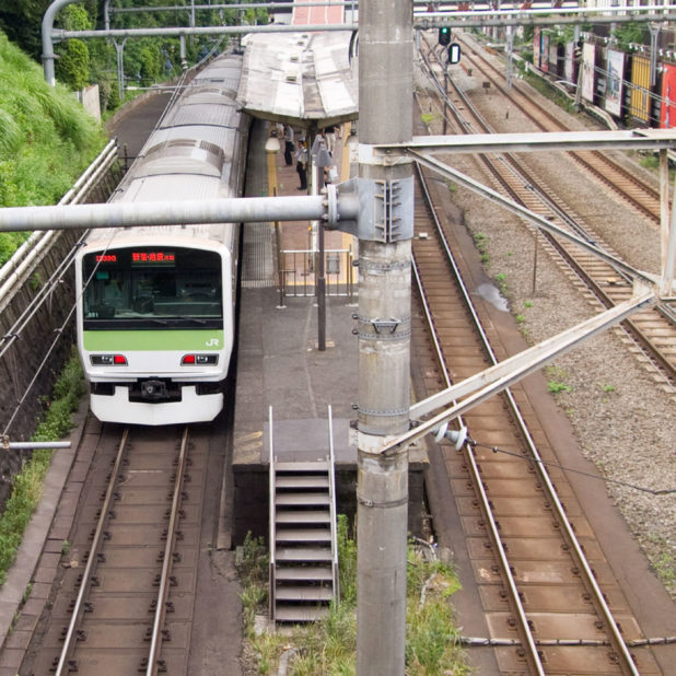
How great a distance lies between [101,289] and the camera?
13.7 meters

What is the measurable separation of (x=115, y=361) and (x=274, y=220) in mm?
8820

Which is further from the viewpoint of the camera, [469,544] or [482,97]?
[482,97]

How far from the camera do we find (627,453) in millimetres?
13828

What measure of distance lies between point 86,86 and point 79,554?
895 inches

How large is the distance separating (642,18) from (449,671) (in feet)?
49.4

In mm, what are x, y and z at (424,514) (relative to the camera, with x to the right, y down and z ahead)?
(1037, 2106, 12727)

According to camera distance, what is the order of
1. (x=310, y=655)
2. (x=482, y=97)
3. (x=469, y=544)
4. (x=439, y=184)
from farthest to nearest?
(x=482, y=97) → (x=439, y=184) → (x=469, y=544) → (x=310, y=655)

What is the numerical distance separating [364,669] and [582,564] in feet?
20.0

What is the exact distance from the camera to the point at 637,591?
1110 centimetres

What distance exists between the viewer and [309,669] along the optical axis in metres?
9.55

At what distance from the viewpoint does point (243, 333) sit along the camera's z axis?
15.9 m

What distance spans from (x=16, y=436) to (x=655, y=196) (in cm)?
1785

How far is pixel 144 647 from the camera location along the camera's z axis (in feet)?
33.6

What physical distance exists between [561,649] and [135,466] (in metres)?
6.21

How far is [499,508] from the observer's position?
41.8 ft

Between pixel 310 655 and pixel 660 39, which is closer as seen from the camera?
pixel 310 655

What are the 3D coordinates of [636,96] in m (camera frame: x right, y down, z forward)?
(9.49, -7.68, 34.00)

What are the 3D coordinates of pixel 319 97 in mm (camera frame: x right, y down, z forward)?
(-314, -4178, 18578)

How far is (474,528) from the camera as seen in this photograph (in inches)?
488

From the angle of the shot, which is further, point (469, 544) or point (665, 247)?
point (469, 544)

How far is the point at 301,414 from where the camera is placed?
42.9 ft

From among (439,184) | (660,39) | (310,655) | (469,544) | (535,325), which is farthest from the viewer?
(660,39)
